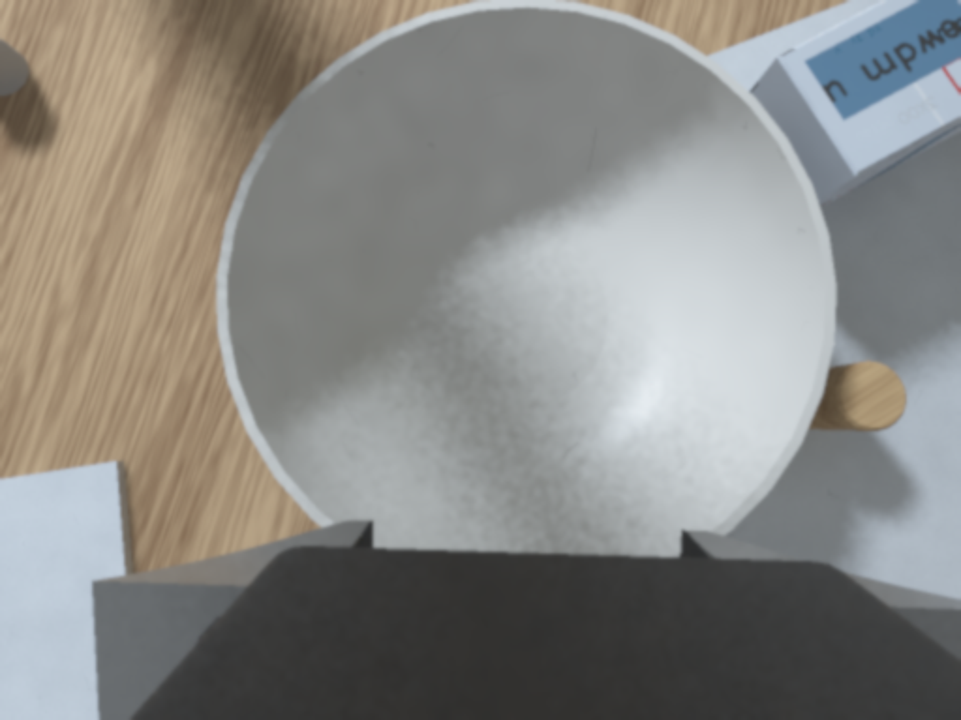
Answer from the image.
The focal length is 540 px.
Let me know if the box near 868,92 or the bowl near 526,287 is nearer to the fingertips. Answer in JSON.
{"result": "bowl"}
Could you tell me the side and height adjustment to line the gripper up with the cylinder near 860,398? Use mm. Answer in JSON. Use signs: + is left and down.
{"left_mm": -109, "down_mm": -22}
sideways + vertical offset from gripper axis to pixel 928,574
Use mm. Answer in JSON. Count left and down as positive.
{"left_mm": -152, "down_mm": 47}
